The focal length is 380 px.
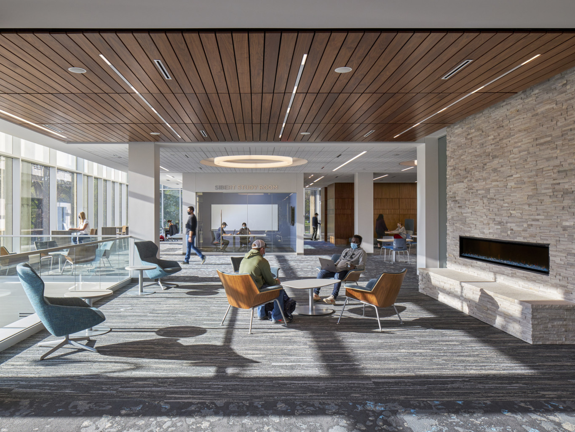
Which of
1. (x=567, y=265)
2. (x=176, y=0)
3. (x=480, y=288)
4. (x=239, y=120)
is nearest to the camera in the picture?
(x=176, y=0)

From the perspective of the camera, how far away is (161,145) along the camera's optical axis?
33.3 feet

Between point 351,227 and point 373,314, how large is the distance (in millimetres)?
15713

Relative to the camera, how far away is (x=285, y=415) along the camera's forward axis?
3127mm

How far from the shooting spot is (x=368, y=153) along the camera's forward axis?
11757mm

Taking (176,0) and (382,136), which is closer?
(176,0)

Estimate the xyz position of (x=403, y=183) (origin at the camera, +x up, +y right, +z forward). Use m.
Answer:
(1.95, 6.93, 22.52)

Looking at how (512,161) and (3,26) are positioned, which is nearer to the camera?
(3,26)

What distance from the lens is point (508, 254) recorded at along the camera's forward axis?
615cm

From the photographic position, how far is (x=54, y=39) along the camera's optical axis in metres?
4.01

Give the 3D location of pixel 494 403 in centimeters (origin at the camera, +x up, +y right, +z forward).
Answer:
(-165, 182, 332)

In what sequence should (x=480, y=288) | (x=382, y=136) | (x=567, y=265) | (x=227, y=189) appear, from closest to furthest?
(x=567, y=265)
(x=480, y=288)
(x=382, y=136)
(x=227, y=189)

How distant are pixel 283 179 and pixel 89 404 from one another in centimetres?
1362

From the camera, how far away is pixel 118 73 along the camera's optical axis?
4993 mm

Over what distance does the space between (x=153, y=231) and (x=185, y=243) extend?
6415 millimetres

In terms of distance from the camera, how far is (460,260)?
24.8 ft

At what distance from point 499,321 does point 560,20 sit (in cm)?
387

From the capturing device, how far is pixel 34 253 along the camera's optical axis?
5279mm

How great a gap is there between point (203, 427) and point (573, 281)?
15.8 feet

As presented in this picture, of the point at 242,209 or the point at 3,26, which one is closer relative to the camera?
the point at 3,26

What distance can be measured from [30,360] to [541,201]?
689 cm

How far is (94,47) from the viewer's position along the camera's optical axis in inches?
165

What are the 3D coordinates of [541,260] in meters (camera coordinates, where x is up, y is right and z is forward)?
(-0.64, 3.64, 5.41)
